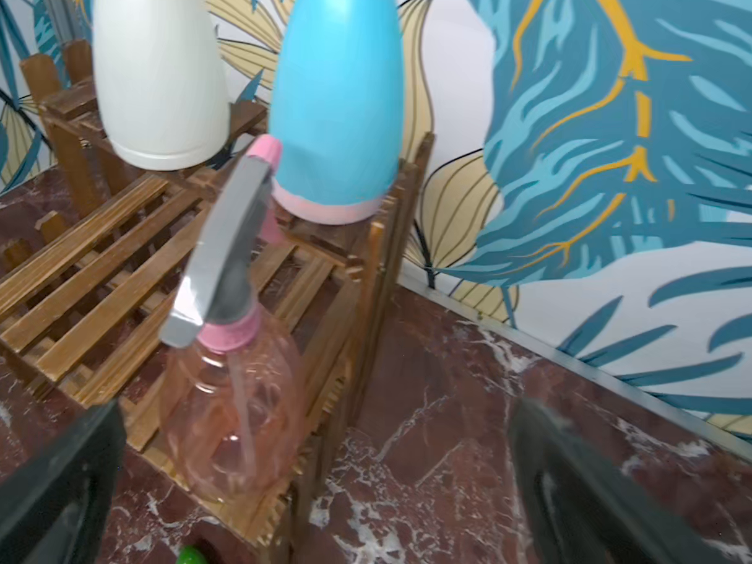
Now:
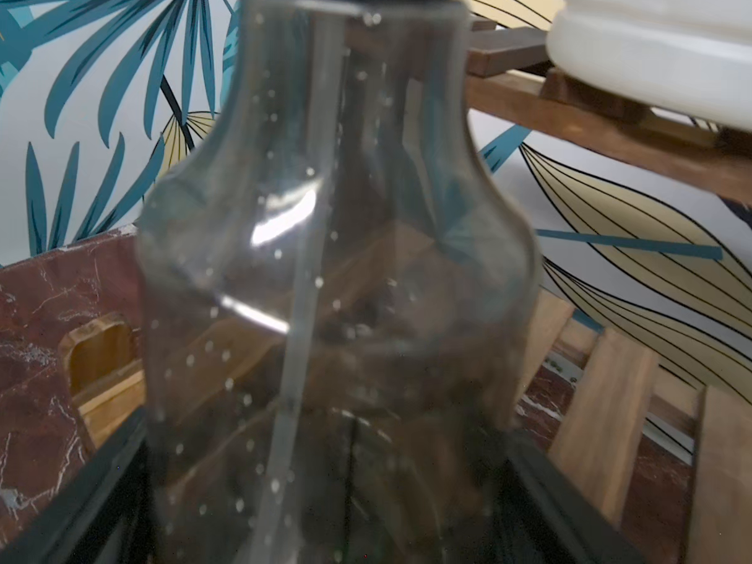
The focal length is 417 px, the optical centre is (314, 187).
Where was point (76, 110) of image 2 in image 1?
out of view
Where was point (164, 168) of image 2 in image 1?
[12, 147]
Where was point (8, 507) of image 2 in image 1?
out of view
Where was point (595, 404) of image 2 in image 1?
hidden
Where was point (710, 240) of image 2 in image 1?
hidden
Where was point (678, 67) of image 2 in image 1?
[122, 152]
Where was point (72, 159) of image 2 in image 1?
out of view
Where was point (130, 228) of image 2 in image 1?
out of view
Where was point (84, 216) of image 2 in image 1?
out of view
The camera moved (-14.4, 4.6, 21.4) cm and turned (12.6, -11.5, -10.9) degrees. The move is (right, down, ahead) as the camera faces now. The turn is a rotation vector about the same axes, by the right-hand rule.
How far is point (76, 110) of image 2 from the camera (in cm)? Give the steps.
Match in image 1: out of view, so can't triangulate
Depth by eye ≈ 46.7 cm
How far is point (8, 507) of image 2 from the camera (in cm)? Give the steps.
Match in image 1: out of view, so can't triangulate
Depth by eye ≈ 24.8 cm
